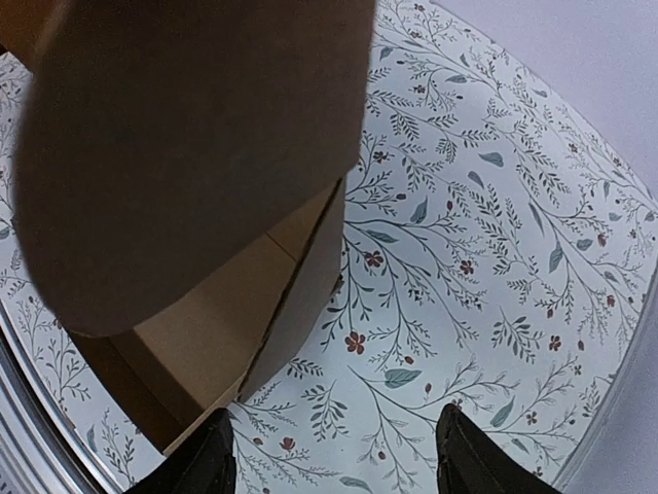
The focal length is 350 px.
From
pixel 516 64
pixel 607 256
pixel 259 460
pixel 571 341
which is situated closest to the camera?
pixel 259 460

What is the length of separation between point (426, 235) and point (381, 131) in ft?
0.393

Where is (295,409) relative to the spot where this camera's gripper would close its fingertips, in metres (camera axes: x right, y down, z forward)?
(-0.030, 0.083, 0.175)

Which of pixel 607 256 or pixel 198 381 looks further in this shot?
pixel 607 256

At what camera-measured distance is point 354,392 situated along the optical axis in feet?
0.905

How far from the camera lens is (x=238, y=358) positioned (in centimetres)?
27.7

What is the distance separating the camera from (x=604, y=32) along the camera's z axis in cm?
28.3

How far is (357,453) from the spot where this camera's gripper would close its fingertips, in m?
0.208

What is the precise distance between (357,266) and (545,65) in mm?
398

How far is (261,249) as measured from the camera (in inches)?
12.03

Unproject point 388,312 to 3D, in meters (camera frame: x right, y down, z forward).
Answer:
(0.050, 0.058, 0.298)

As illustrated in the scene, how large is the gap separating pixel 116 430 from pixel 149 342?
93 mm

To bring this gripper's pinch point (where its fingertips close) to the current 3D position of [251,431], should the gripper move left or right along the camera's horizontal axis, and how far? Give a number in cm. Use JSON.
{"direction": "left", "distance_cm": 6.7}

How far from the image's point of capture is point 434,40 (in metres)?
0.407

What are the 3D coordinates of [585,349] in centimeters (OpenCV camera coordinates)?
(27.4, 11.2, 29.6)

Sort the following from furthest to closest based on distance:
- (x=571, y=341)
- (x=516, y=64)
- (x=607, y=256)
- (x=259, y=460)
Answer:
1. (x=516, y=64)
2. (x=607, y=256)
3. (x=571, y=341)
4. (x=259, y=460)

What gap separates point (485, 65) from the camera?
402mm

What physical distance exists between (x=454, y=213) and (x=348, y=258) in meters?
0.117

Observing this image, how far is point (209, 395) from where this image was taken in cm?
26.5

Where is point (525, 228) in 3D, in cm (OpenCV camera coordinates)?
(20.6, -1.7, 33.1)

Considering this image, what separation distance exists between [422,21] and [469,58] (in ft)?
0.294

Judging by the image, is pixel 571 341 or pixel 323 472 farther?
pixel 571 341

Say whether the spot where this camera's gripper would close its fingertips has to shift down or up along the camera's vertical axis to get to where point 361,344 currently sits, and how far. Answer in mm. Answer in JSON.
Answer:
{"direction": "down", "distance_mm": 31}

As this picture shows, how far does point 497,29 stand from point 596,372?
0.467 m

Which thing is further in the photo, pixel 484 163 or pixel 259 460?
pixel 484 163

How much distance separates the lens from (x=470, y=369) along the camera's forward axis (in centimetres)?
28.6

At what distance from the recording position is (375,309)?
29.8cm
